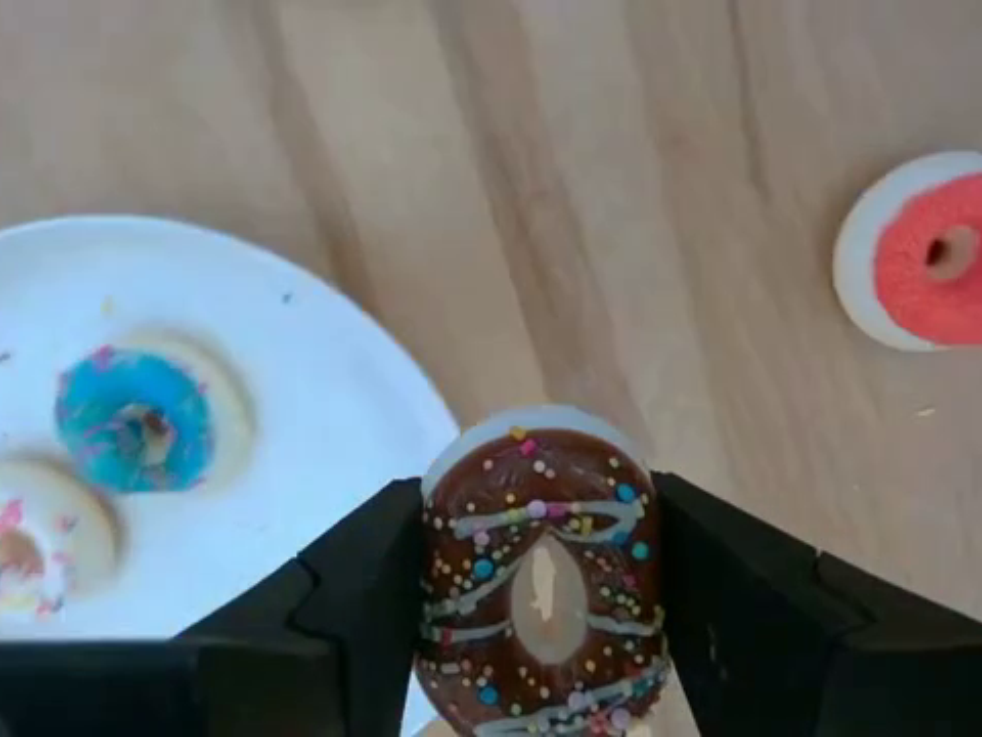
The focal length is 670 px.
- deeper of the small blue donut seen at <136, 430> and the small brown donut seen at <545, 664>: the small blue donut
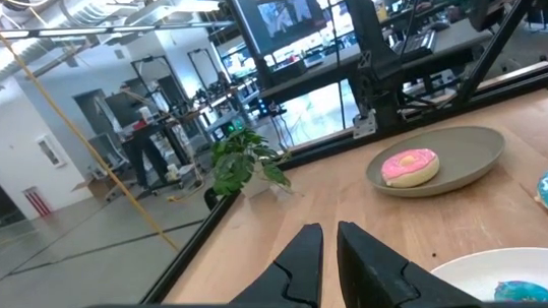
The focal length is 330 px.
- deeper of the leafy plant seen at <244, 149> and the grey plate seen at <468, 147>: the leafy plant
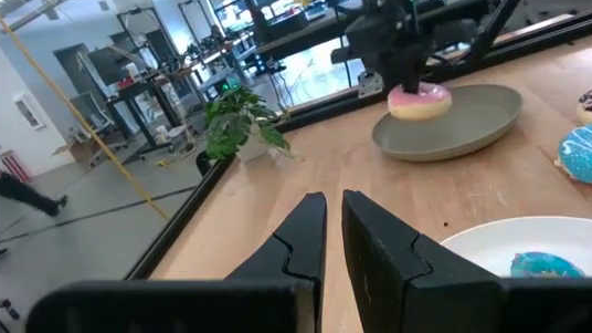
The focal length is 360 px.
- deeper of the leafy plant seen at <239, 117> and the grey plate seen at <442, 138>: the leafy plant
